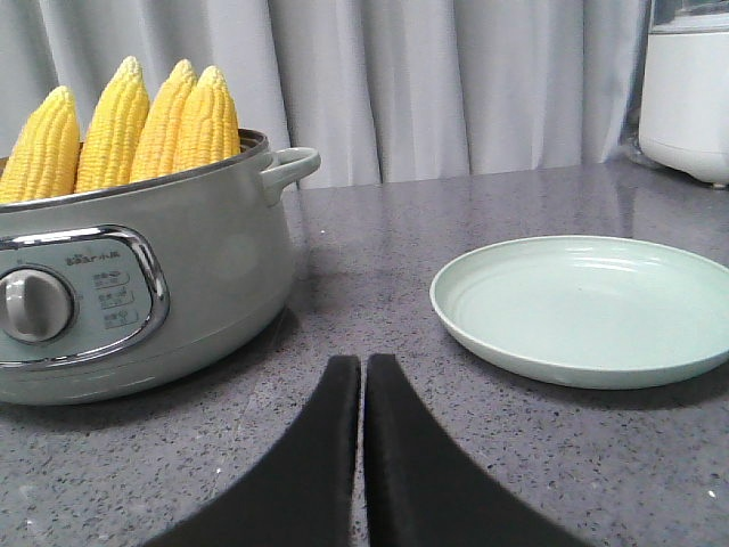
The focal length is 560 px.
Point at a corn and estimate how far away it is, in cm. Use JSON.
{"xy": [127, 127], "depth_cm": 45.7}
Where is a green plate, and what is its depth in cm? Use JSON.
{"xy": [588, 308], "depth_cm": 39.1}
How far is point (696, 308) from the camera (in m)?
0.353
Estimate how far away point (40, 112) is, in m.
0.448
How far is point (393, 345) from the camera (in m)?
0.383
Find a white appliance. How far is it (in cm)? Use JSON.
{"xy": [690, 91], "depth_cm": 60.5}
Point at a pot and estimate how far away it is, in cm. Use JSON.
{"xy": [218, 261], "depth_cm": 33.9}
